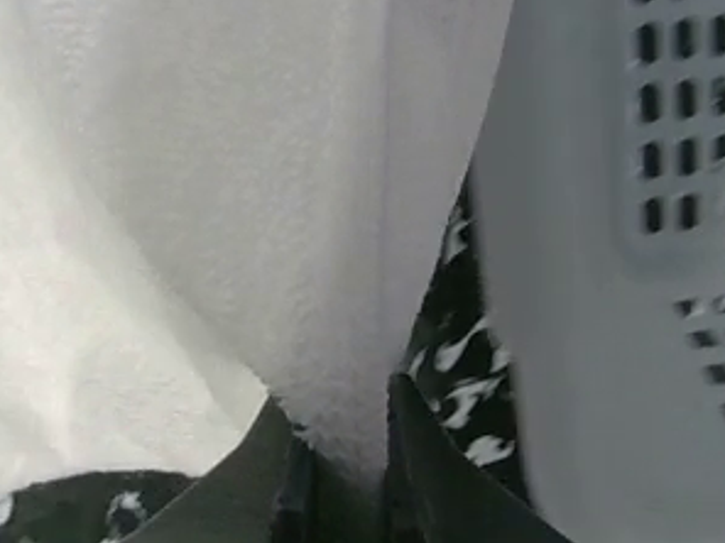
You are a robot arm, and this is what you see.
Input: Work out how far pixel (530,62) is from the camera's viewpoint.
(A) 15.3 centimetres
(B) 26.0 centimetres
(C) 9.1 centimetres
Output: B
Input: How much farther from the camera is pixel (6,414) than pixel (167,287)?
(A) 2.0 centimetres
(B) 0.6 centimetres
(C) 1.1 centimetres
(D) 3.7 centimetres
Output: D
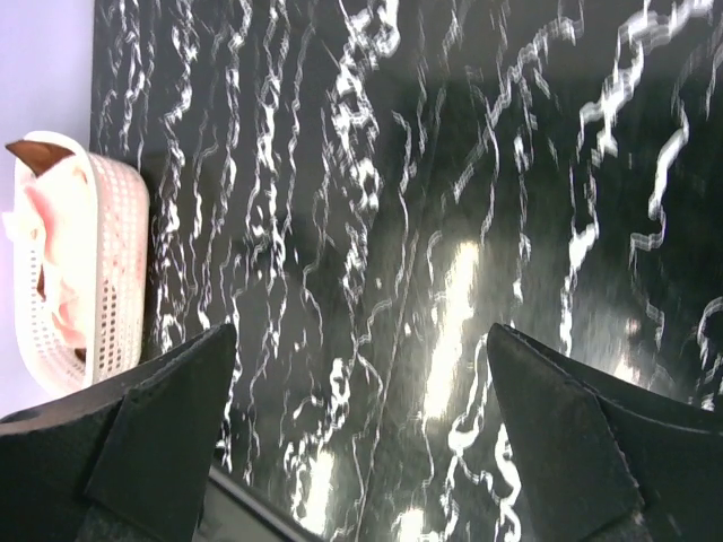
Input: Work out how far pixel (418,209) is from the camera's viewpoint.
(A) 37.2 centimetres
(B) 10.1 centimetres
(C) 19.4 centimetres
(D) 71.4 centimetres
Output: A
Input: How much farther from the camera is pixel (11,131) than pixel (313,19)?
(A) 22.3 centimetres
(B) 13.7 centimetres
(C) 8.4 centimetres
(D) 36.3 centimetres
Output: A
